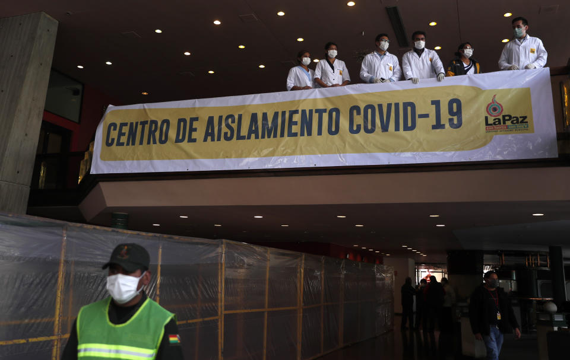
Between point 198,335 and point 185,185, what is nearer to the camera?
point 198,335

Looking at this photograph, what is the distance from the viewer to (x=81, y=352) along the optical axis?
2.44 metres

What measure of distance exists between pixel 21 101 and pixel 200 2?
428 centimetres

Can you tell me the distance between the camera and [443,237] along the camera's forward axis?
13.5 m

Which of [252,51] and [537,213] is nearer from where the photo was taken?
[537,213]

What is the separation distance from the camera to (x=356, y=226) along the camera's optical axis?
10.9 m

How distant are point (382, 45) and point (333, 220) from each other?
3467 mm

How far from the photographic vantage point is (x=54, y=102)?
14.1 meters

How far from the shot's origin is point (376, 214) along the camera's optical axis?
8.70 m

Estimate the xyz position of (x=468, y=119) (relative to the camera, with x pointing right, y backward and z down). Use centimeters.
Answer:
(257, -686, -85)

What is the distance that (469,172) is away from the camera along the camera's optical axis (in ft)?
22.2

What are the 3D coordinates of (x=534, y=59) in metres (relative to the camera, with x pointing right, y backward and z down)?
(3.94, -7.73, -1.91)

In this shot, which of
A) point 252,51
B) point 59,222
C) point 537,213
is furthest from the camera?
point 252,51

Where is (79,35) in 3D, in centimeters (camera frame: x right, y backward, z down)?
(-514, -1227, -361)

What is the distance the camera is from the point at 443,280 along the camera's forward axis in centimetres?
1925

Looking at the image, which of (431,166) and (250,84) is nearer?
(431,166)

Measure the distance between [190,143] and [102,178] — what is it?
75.0 inches

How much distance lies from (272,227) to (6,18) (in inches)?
304

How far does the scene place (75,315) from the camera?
4668 millimetres

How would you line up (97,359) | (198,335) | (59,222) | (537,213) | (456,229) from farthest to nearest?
(456,229), (537,213), (198,335), (59,222), (97,359)

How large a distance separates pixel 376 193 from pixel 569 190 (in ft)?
8.18

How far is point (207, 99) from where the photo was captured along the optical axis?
823 cm

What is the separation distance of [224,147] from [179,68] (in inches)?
286
